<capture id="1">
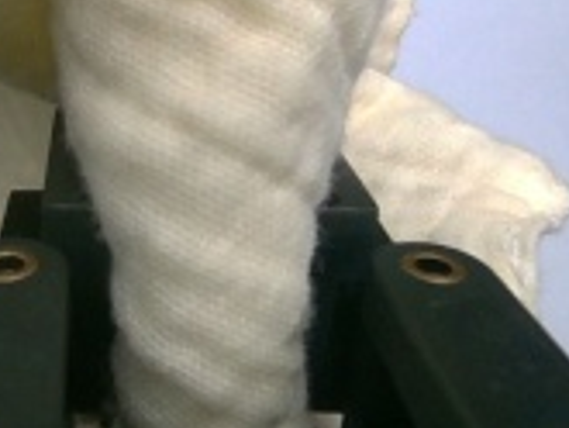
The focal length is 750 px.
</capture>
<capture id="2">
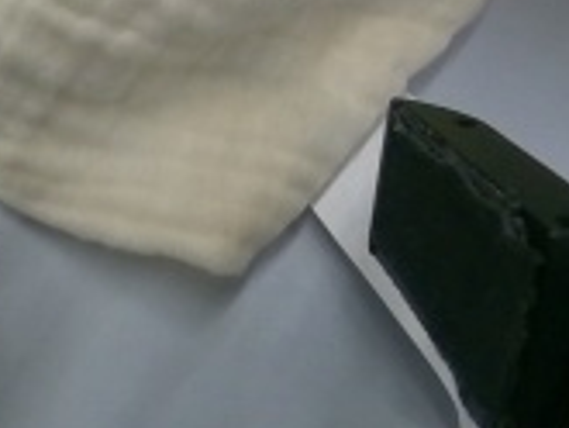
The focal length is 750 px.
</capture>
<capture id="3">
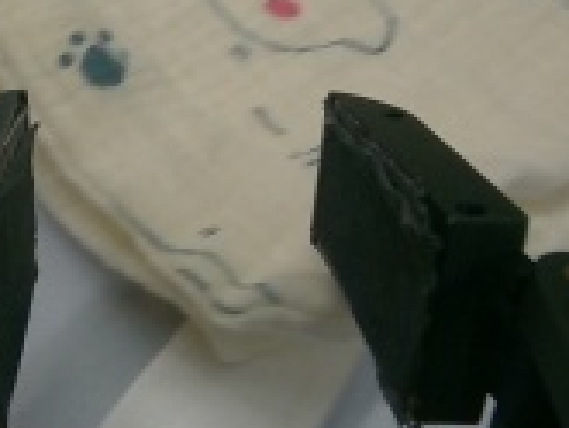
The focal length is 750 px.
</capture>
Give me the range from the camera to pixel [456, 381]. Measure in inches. 3.4
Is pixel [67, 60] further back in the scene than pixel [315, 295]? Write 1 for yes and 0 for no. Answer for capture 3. 1
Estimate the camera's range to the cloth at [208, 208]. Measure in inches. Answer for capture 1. 3.0
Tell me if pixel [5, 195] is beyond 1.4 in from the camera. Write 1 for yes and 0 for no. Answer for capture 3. 1
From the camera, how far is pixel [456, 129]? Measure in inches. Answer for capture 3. 7.0
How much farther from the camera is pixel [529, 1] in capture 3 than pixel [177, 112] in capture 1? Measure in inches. 5.2
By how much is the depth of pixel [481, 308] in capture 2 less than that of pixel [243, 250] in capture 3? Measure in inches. 2.4
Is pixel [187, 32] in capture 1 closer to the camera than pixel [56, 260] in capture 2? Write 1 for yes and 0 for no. 1
